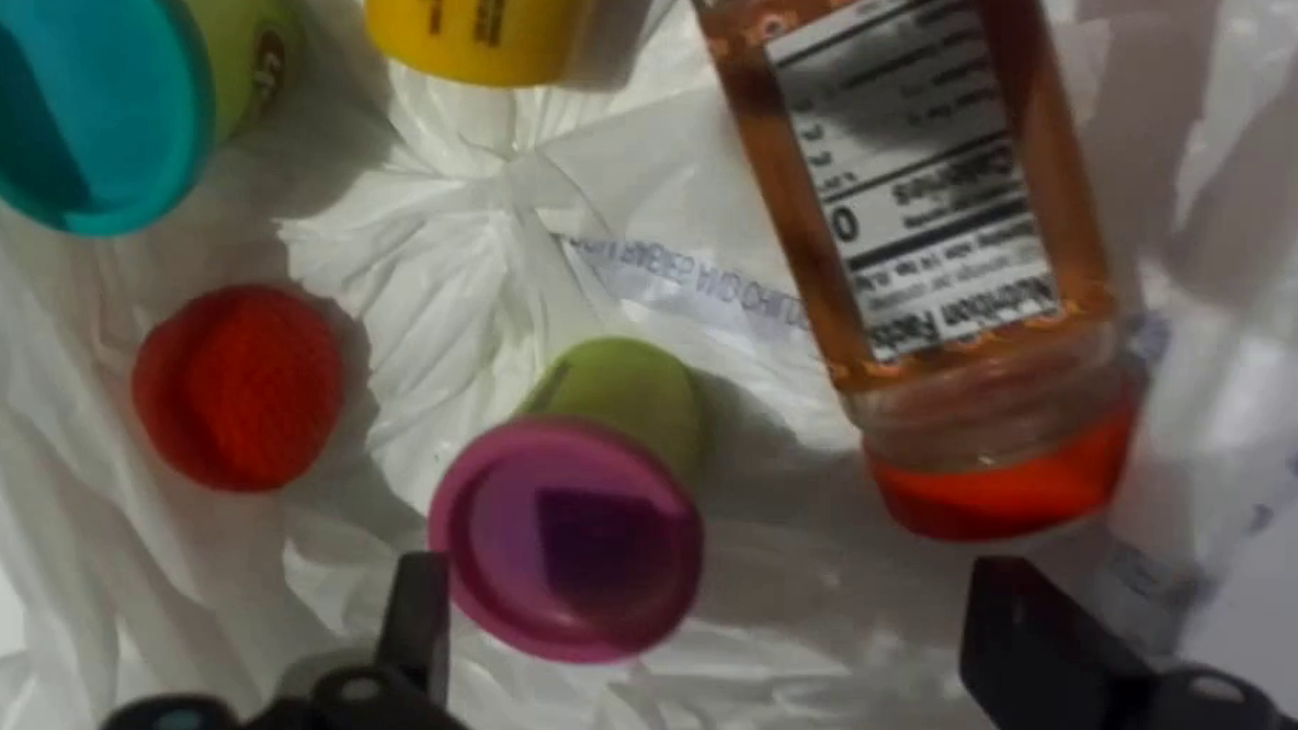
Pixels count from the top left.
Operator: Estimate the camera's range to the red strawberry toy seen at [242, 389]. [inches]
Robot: It's about 8.5 inches away.
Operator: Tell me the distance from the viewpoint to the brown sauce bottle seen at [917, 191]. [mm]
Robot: Roughly 152 millimeters from the viewpoint.
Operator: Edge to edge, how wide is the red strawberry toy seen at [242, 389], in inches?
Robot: roughly 1.8 inches
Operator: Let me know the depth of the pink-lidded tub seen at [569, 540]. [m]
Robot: 0.178 meters from the camera.
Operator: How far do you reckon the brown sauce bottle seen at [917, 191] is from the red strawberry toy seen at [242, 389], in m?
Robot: Roughly 0.133 meters in a straight line.
